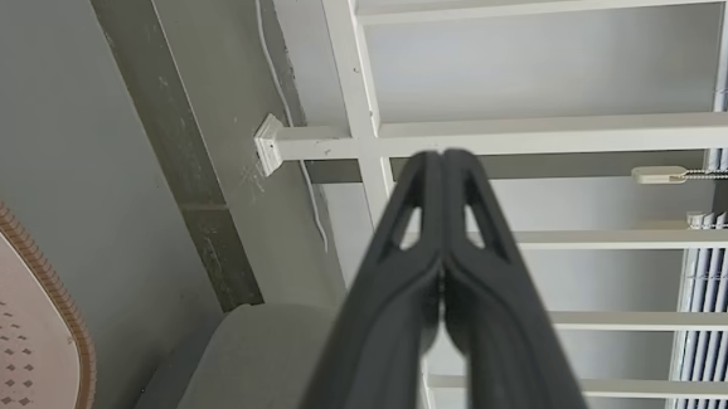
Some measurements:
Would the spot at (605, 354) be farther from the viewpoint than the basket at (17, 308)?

yes

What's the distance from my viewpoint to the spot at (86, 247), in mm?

704 millimetres

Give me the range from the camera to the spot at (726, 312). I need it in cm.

104.1 centimetres

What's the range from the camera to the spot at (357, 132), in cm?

89.2 centimetres

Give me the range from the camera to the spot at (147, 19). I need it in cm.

69.3 centimetres

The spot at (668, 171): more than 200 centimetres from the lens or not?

no

